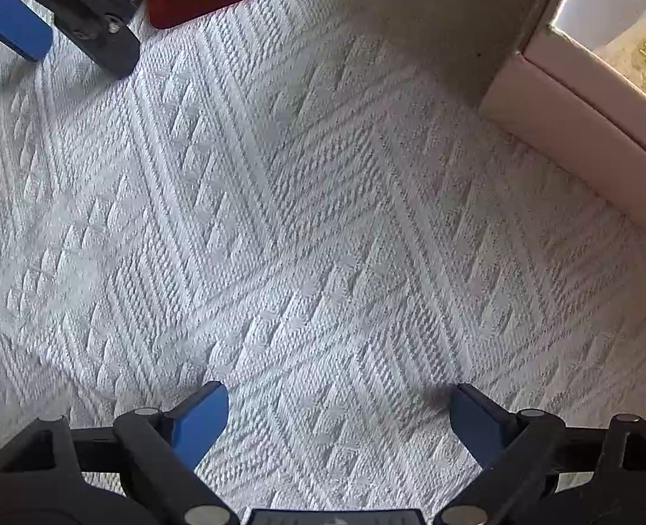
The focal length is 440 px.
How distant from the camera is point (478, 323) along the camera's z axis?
14.8cm

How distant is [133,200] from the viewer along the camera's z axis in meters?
0.164

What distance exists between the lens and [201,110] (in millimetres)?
158

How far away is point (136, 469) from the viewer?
0.070m

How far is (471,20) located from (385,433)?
0.163 meters

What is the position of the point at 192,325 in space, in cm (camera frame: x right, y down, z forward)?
(-5.1, 2.4, 16.2)

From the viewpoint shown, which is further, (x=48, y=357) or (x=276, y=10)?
(x=48, y=357)

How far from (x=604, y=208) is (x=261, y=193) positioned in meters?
0.129

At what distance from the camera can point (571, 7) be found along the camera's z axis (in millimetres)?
136

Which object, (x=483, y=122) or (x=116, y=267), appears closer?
(x=483, y=122)

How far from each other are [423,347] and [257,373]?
0.063 metres

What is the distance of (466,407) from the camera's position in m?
0.117

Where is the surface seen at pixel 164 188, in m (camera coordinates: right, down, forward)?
(-0.062, -0.029, 0.162)

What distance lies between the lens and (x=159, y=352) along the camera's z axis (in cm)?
16.5

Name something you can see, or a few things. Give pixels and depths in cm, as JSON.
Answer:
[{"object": "box", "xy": [641, 171], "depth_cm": 10.1}]

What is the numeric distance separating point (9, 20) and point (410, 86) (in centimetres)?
17.2

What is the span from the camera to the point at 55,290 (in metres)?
0.170
